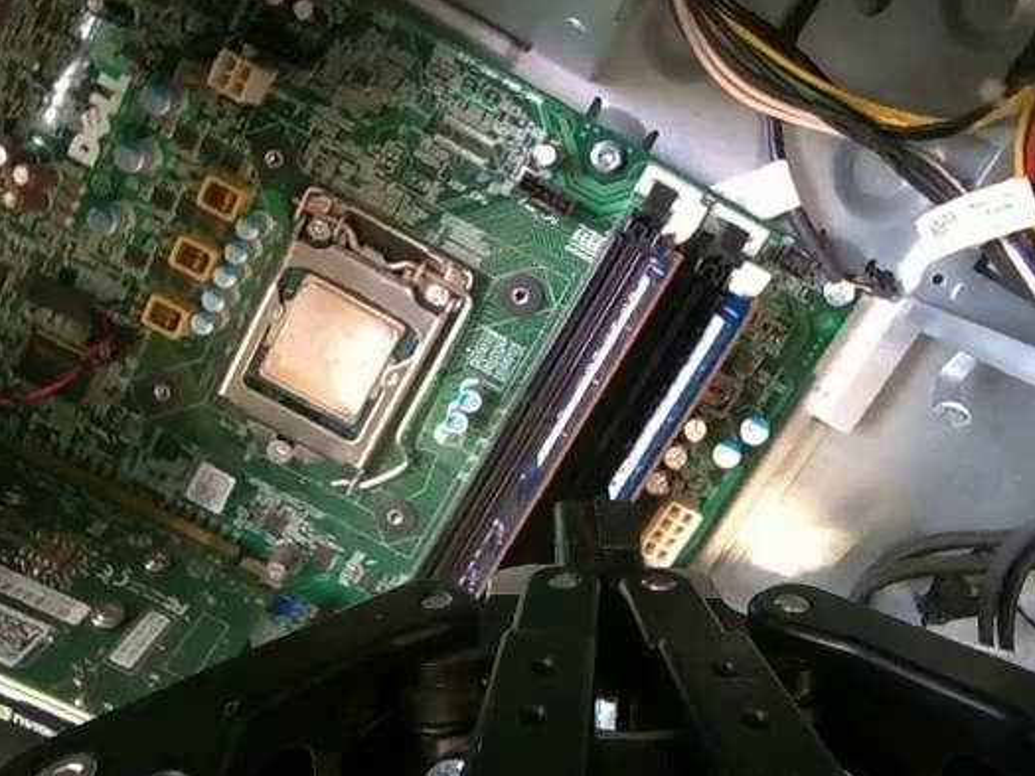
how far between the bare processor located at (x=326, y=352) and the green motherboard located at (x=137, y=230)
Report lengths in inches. 2.4 in
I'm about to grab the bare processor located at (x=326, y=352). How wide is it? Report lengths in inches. 1.3 in
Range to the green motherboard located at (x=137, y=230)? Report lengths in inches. 8.4 in
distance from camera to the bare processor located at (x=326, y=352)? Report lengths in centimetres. 21.3 cm
